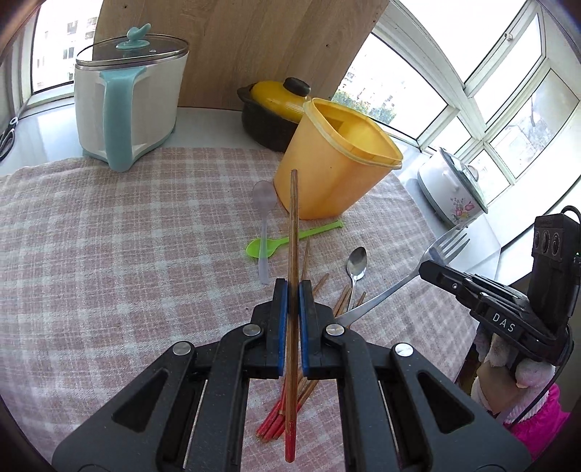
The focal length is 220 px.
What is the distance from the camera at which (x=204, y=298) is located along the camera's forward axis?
207 mm

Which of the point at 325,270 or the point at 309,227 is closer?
the point at 325,270

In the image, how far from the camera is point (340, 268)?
30.8cm

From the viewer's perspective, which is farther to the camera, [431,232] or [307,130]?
[431,232]

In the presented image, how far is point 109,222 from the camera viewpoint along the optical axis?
19.3 cm

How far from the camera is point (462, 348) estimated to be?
13.09 inches

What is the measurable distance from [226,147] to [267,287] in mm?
237

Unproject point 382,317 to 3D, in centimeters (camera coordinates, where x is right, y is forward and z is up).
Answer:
(13.3, 29.2, -12.9)

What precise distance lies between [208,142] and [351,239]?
28.4 centimetres

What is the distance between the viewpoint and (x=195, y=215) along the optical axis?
253 mm

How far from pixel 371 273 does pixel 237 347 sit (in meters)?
0.299

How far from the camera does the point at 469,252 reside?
0.625 m

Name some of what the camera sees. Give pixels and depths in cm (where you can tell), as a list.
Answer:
- green plastic spoon (287, 241)
- small metal spoon (357, 267): 32.2 cm
- table (109, 254): 17.7 cm
- clear plastic spoon (264, 218)
- orange plastic container (338, 170): 23.7 cm

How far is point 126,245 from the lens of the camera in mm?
193

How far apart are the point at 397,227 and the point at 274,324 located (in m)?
0.425

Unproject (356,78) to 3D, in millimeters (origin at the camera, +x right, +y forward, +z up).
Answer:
(210, 583, 487)

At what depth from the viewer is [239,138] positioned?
373 millimetres

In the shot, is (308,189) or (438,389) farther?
(308,189)
